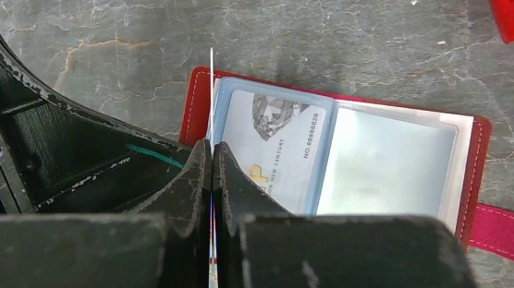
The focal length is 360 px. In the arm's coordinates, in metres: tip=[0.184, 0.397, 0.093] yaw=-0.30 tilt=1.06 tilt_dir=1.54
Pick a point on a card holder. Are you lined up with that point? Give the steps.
Card holder: at (475, 163)
Where the gripper would land, going straight down: (246, 150)
Error right in the image ≈ 0.105 m
Error up in the image ≈ -0.008 m
Image right, in the arm's axes = (cos(yaw), sin(yaw)) = (cos(-0.30), sin(-0.30)) = (0.955, -0.296)
Image up, in the arm's axes = (-sin(yaw), cos(yaw)) = (0.296, 0.955)
Move = error right * image right + error up * image up = 0.105 * (0.955, -0.296) + (-0.008) * (0.296, 0.955) = (0.098, -0.039) m
Goal = tip + move = (0.184, 0.397) + (0.098, -0.039) = (0.282, 0.358) m
Distance to move = sqrt(0.098^2 + (-0.039)^2) = 0.105 m
Lined up (within 0.02 m)? 0.105 >= 0.02, so no
